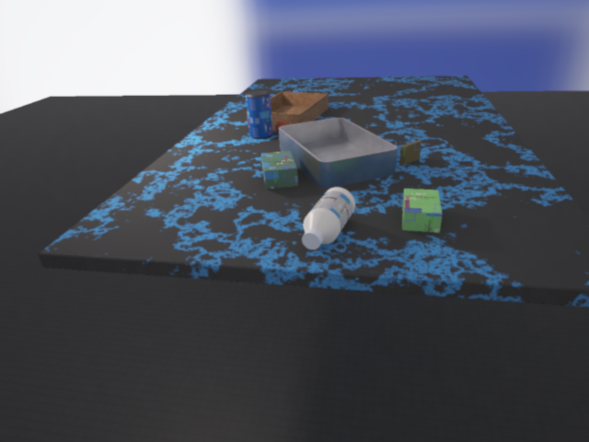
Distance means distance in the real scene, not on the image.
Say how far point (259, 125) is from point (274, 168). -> Approx. 33.4 centimeters.
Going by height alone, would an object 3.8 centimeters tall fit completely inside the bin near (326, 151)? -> Yes.
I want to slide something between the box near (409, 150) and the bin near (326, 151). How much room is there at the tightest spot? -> Approx. 3.2 centimeters.
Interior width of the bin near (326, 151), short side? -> Approx. 17.5 centimeters.
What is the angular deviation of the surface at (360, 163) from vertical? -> Approx. 0 deg.
